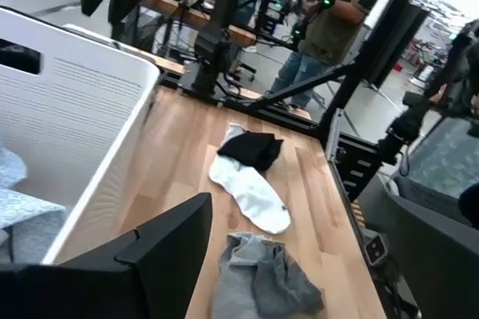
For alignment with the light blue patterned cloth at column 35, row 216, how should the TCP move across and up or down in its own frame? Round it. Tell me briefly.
Shift 17 cm to the left and 4 cm down.
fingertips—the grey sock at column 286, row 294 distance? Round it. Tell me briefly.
About 28 cm from the grey sock at column 286, row 294.
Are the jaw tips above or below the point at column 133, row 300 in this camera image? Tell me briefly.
In the camera image, the jaw tips are above the point at column 133, row 300.
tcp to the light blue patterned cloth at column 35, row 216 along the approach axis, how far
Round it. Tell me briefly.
It's 7 cm.
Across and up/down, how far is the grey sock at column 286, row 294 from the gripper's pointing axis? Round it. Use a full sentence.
It's 1 cm to the right and 22 cm down in the gripper's frame.
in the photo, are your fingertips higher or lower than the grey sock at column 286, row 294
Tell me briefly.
The fingertips are higher in the photo.
